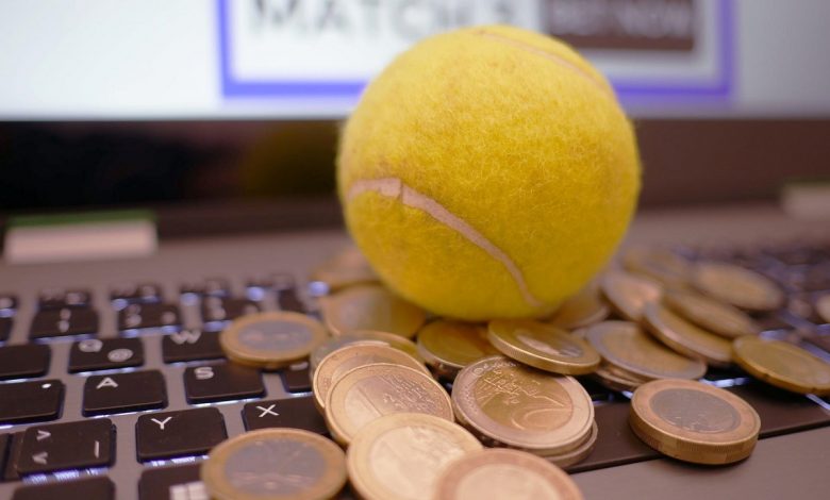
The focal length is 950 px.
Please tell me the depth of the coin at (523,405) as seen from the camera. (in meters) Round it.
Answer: roughly 0.18 m
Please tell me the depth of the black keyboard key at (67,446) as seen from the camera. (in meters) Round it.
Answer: roughly 0.17 m
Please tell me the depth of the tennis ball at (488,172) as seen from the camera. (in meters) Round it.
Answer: roughly 0.19 m
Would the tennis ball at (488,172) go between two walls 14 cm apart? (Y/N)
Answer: Y
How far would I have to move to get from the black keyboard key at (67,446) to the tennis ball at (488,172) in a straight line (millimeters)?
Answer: roughly 93 mm
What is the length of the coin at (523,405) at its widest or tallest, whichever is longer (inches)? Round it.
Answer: roughly 1 in
